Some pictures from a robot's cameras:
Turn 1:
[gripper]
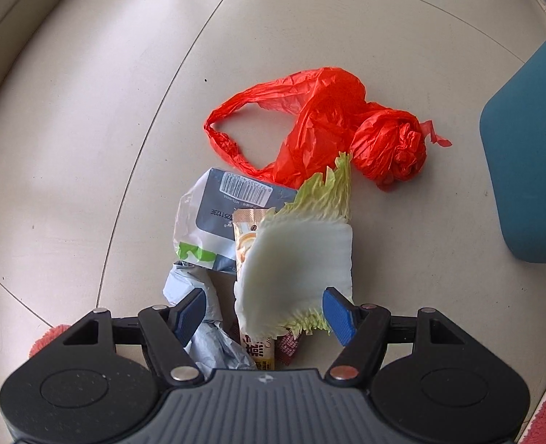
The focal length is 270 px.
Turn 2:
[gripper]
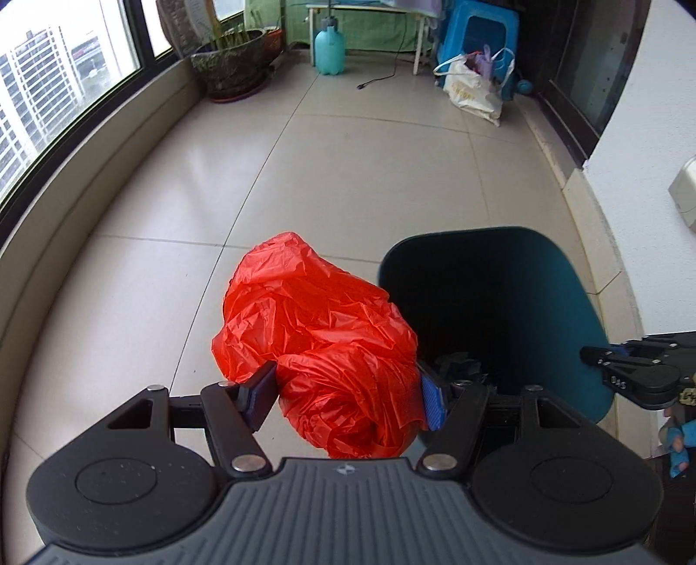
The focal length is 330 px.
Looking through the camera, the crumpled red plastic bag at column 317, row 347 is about 0.142 m away.
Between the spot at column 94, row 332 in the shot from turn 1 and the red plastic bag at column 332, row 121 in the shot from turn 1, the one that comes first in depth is the spot at column 94, row 332 in the shot from turn 1.
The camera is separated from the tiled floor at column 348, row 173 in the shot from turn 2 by 0.800 m.
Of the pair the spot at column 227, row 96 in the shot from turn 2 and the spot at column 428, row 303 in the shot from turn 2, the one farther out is the spot at column 227, row 96 in the shot from turn 2.
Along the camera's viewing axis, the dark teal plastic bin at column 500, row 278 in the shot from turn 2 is 0.373 m out.
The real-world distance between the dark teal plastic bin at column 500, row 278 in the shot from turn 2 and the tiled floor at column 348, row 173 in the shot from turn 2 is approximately 0.545 m.
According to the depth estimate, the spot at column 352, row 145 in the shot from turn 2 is 0.869 m from the camera.
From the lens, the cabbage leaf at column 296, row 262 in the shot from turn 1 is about 0.173 m away.
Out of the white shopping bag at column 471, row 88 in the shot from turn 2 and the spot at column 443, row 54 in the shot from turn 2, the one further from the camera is the spot at column 443, row 54 in the shot from turn 2.
